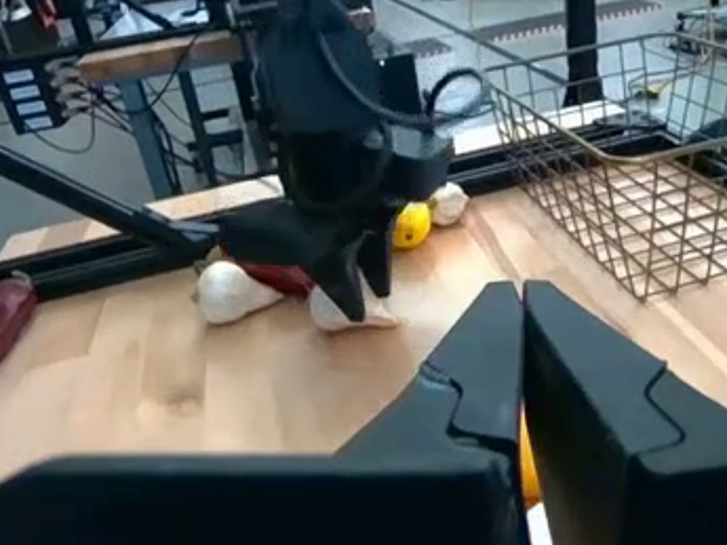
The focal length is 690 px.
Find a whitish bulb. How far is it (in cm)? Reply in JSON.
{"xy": [228, 297], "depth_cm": 53.8}
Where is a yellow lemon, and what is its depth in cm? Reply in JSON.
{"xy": [411, 238], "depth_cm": 61.0}
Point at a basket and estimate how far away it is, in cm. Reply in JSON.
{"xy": [711, 207], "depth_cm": 61.3}
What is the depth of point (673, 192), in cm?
65.1
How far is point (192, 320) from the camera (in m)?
0.557
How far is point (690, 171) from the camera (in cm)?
67.7
